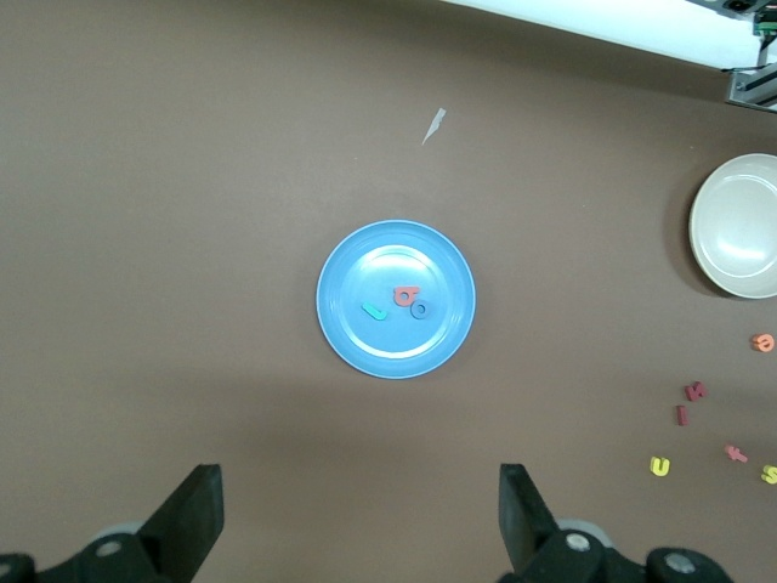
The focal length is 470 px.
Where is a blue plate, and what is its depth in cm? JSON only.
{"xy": [395, 296], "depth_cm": 60.1}
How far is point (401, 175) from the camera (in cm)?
60.6
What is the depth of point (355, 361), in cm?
58.4
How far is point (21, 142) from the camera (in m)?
0.55
